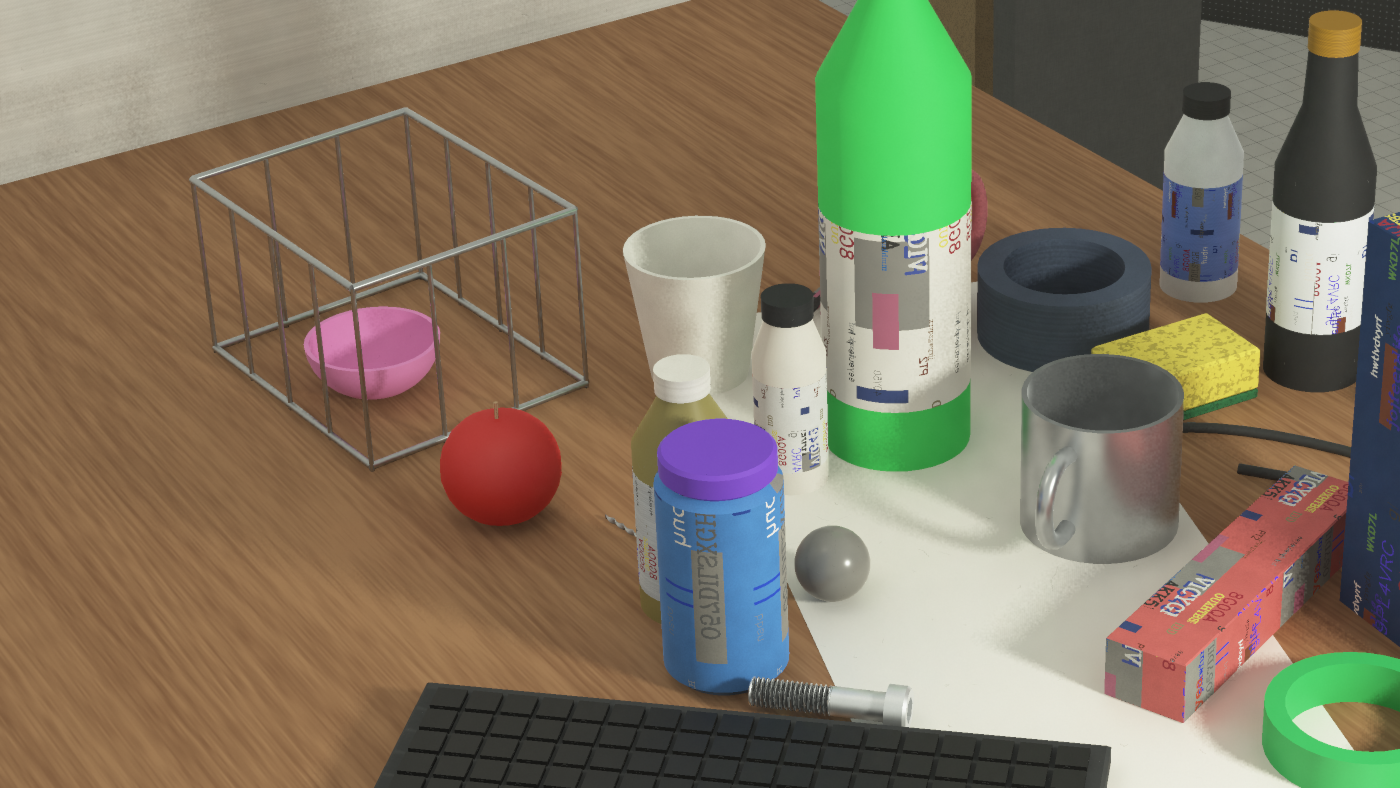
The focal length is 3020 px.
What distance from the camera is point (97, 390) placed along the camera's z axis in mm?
1902

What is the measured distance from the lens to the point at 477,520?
172.6 cm

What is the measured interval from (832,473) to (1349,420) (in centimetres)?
31.4

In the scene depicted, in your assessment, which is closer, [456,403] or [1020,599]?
[1020,599]

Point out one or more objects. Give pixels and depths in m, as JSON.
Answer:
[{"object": "bowl", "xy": [384, 351], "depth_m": 1.913}, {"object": "mug", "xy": [1101, 472], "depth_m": 1.650}]

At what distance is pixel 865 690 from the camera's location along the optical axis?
5.081 feet

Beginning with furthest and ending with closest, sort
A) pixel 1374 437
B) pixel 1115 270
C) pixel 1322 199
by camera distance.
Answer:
pixel 1115 270 > pixel 1322 199 > pixel 1374 437

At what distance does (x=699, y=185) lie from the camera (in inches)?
83.71

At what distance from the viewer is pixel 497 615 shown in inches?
65.34

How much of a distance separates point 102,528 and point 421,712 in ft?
0.976

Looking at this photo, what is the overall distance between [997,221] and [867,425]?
1.114 ft

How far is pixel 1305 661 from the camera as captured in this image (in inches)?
60.94

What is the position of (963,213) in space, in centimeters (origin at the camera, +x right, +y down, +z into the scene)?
(15.0, -10.3, 171.6)

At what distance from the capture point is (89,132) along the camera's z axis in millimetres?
2195

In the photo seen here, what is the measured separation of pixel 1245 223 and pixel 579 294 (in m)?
2.011

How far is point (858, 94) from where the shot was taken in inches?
65.59

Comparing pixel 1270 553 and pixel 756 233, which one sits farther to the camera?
pixel 756 233

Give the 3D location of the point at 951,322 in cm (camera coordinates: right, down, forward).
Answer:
(14.5, -4.1, 174.0)
